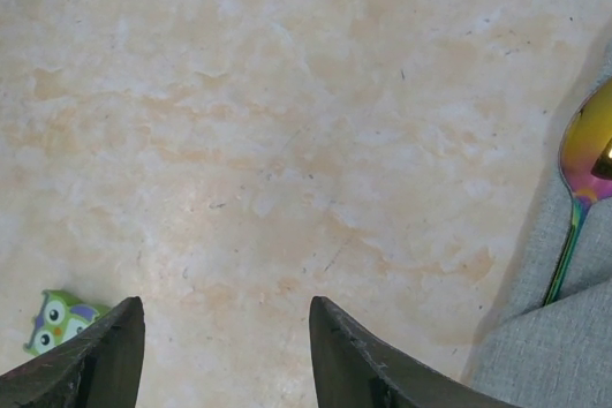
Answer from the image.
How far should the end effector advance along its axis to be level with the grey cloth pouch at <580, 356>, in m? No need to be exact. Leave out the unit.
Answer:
0.04
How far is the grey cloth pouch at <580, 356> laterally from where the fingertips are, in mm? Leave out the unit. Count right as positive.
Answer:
+182
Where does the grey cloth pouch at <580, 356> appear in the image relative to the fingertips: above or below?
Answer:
below
